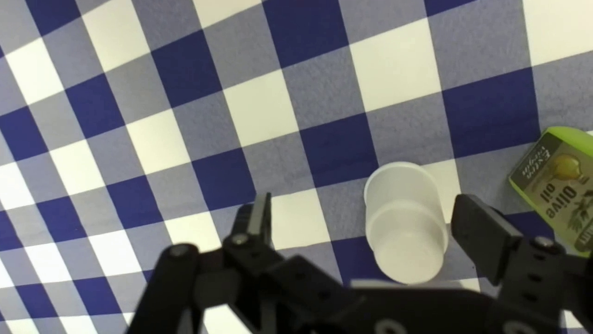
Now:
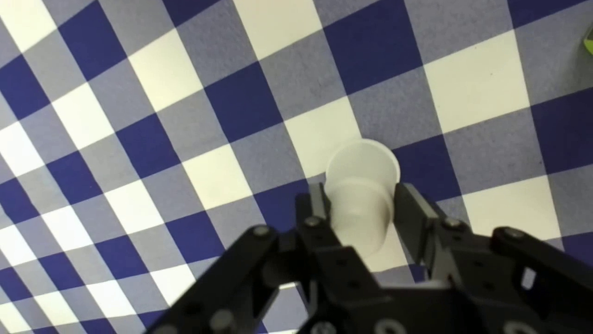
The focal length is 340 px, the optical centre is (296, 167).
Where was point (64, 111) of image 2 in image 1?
[61, 160]
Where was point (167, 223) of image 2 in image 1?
[145, 272]
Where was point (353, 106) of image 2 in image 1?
[320, 198]
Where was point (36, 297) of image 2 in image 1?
[8, 321]
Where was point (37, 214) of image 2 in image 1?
[20, 246]
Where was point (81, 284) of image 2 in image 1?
[55, 315]
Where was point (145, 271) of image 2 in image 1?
[118, 311]
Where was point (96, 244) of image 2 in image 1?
[74, 280]
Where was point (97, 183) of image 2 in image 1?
[83, 227]
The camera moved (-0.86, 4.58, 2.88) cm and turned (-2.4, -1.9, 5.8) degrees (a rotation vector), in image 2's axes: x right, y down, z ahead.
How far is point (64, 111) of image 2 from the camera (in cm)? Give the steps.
In image 1: (61, 160)
Lens distortion: small
Corrected for the turn = (61, 160) rotated by (2.4, 1.9, -5.8) degrees = (77, 169)
Parallax in y = 169 − 111 = 58 px
Pixels from centre = 169 − 167 = 2 px
Depth = (focal length × move down − pixels from centre × move ahead) ÷ parallax = (340 × 4.58 − 2 × 2.88) ÷ 58 = (1557.2 − 5.76) ÷ 58 = 1551.44 ÷ 58 = 26.7 cm
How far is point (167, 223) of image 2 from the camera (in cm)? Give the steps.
In image 1: (145, 272)
Lens distortion: small
Corrected for the turn = (145, 272) rotated by (2.4, 1.9, -5.8) degrees = (170, 269)
Parallax in y = 269 − 223 = 46 px
Pixels from centre = 269 − 167 = 102 px
Depth = (focal length × move down − pixels from centre × move ahead) ÷ parallax = (340 × 4.58 − 102 × 2.88) ÷ 46 = (1557.2 − 293.76) ÷ 46 = 1263.44 ÷ 46 = 27.5 cm
